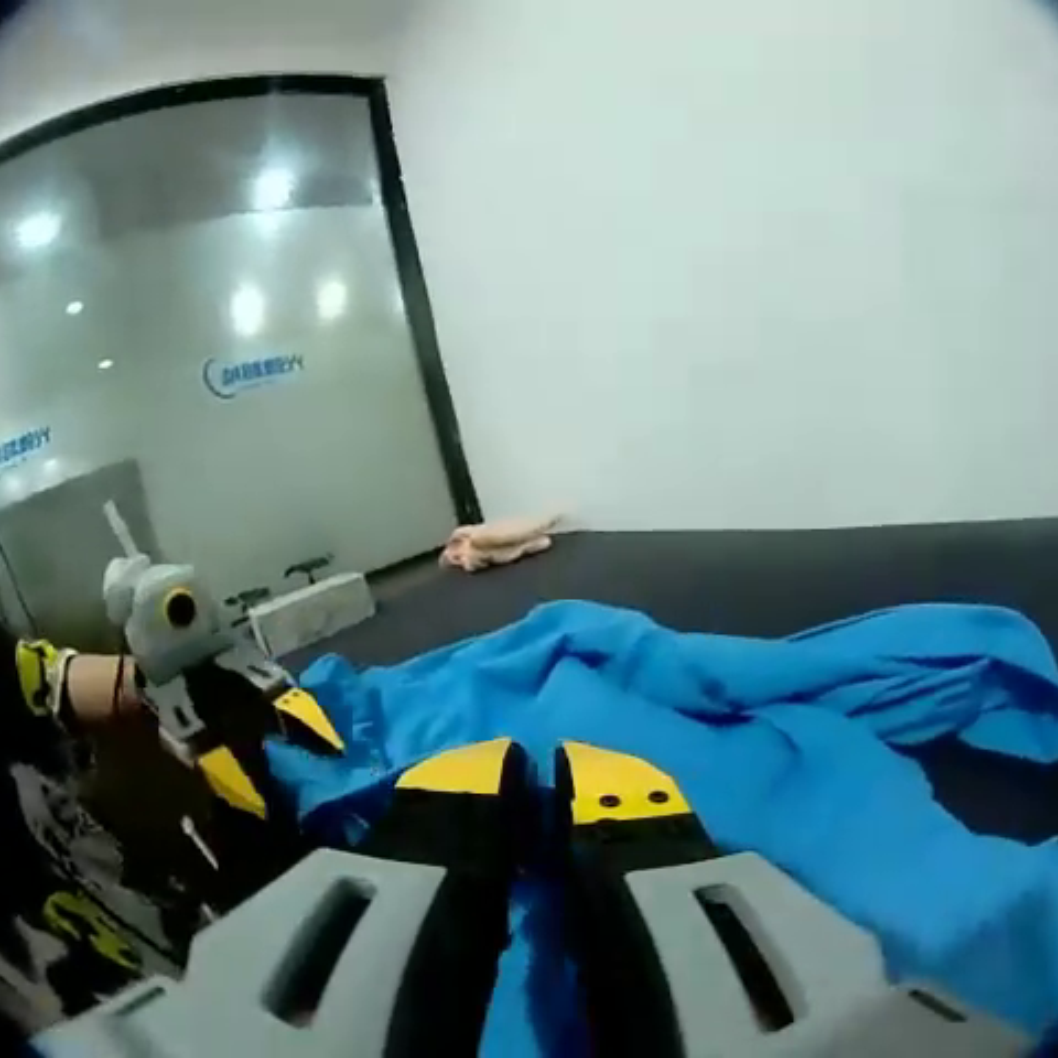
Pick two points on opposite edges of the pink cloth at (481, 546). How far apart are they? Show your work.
Physical size ≈ 20.3 cm
Edges: (442, 554), (547, 535)
Apparent size = √((547 − 442)² + (554 − 535)²) = 107 px
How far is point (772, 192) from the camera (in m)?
0.413
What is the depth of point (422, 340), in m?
1.100
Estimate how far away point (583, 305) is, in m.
0.720
